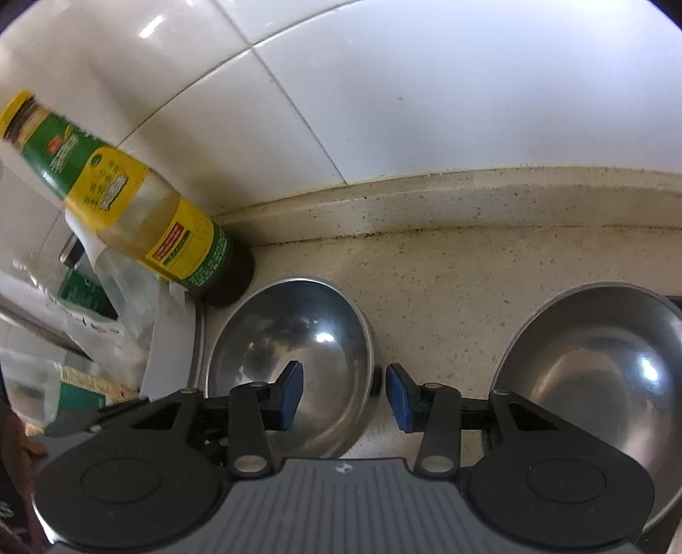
the point at (100, 344) depth from viewpoint: 21.1 cm
point-to-point distance the point at (100, 344)–the point at (400, 72): 29.5 cm
nearer the camera, the point at (374, 280) or the point at (400, 72): the point at (400, 72)
camera depth of the point at (290, 55): 13.1 cm
